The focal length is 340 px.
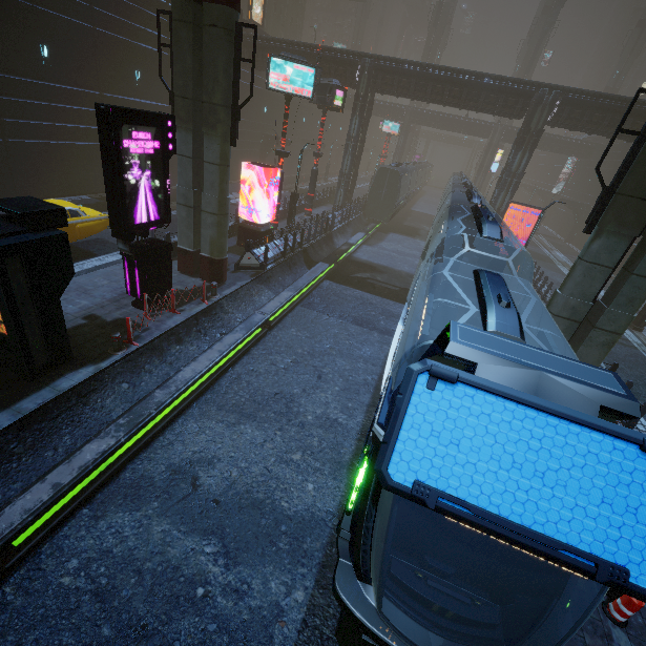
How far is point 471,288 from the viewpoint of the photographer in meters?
10.7

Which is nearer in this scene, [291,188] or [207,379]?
[207,379]

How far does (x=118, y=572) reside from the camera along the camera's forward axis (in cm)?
616

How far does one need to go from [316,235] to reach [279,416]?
16104 mm

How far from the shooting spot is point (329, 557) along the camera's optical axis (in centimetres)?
707

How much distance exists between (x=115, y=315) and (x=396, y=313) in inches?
507

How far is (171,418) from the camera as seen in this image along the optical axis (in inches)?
363

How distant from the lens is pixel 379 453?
11.0 ft

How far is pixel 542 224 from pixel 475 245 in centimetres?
5432

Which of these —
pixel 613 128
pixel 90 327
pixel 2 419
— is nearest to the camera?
pixel 2 419

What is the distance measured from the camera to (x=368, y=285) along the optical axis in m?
20.8

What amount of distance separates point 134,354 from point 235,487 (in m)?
5.00

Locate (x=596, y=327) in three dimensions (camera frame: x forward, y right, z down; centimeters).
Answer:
(1028, 836, 13)

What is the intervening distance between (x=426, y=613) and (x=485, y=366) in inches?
121

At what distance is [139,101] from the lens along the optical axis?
77.0 feet

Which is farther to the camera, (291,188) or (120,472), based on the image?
(291,188)

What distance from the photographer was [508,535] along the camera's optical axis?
3.01 m

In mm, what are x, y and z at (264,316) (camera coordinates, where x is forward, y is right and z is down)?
(13701, -2401, -254)

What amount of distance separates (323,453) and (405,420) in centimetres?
657

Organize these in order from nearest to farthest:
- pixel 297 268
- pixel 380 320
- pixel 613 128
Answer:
pixel 380 320
pixel 297 268
pixel 613 128

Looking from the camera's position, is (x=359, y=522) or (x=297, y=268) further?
(x=297, y=268)

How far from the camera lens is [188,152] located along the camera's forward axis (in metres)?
12.4

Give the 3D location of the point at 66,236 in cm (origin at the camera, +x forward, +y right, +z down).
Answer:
(784, -596, -200)
